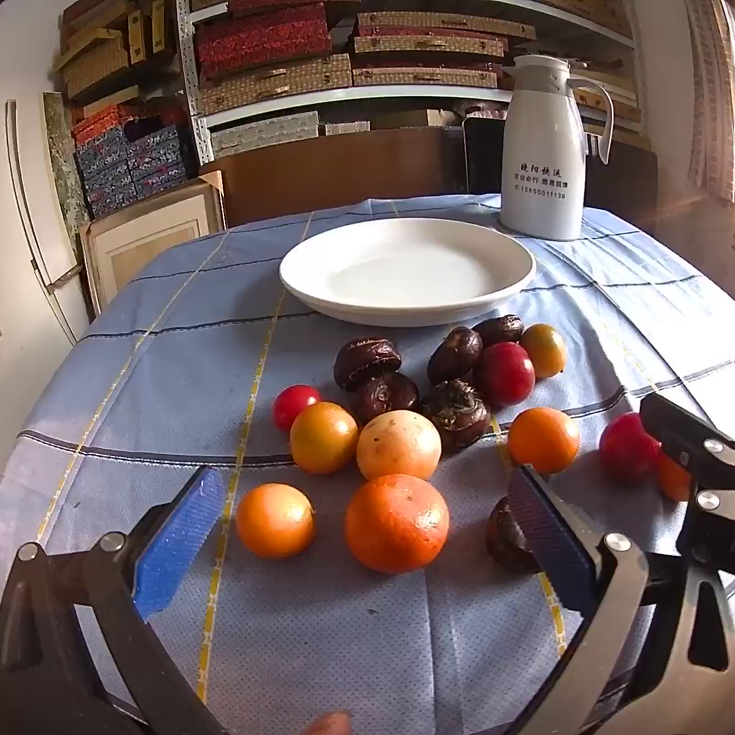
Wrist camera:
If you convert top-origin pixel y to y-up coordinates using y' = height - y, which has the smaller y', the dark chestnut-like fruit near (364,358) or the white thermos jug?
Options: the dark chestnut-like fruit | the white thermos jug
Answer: the dark chestnut-like fruit
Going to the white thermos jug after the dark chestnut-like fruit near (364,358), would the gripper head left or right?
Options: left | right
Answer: right
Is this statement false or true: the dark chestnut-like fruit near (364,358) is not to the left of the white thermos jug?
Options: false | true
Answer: false
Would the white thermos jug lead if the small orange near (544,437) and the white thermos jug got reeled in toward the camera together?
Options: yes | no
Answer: no
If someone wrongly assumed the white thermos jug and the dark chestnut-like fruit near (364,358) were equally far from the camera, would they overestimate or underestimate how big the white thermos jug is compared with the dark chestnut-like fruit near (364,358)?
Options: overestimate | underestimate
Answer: underestimate
